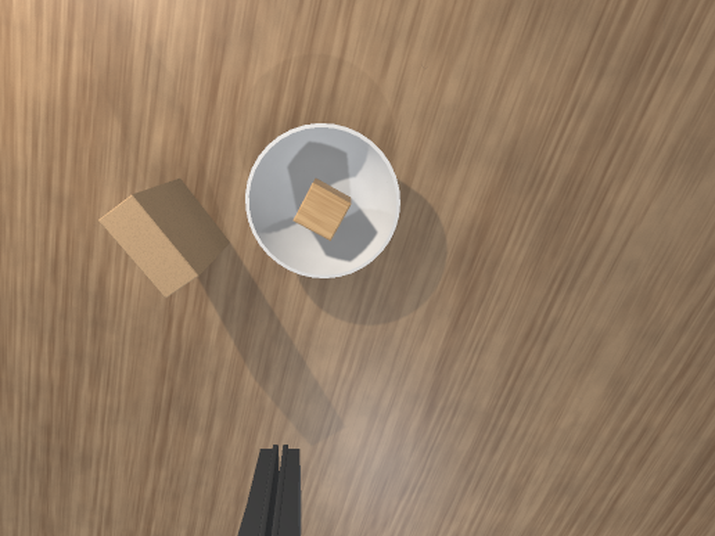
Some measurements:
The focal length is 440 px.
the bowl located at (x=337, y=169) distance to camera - 0.391 m.
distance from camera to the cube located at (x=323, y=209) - 0.365 m.
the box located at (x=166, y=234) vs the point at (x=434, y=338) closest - The box located at (x=166, y=234).
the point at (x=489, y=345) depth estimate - 0.454 m.
